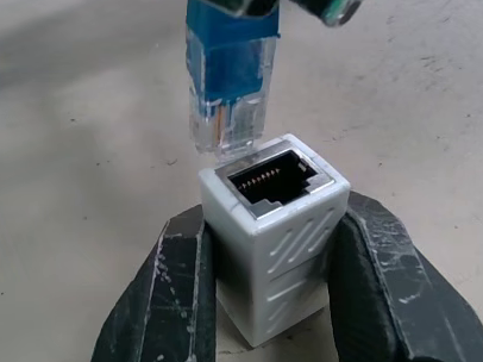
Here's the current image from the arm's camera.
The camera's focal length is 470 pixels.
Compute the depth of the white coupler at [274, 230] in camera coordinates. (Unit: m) 0.071 metres
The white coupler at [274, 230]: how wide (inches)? 0.9 inches
